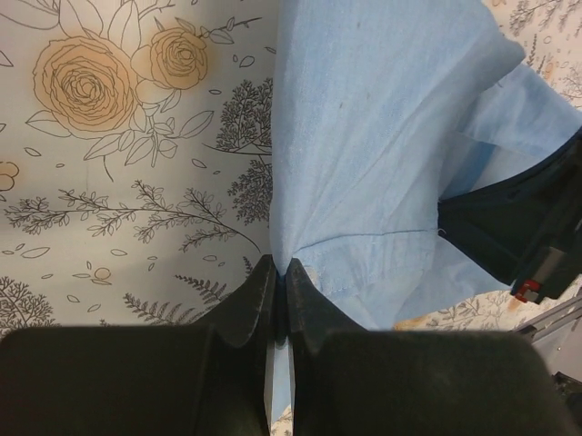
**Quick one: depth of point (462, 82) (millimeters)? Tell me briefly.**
The depth of point (462, 82) is 239 mm.

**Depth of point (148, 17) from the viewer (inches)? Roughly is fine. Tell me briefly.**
The range from the camera to point (148, 17) is 6 in.

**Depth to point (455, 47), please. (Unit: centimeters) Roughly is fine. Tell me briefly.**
The range from the camera to point (455, 47) is 22 cm.

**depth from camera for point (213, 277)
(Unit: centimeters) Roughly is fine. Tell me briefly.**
In camera coordinates, point (213, 277) has a depth of 22 cm.

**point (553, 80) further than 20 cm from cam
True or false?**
true

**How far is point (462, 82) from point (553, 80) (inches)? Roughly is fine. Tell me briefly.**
The distance from point (462, 82) to point (553, 80) is 6 in.

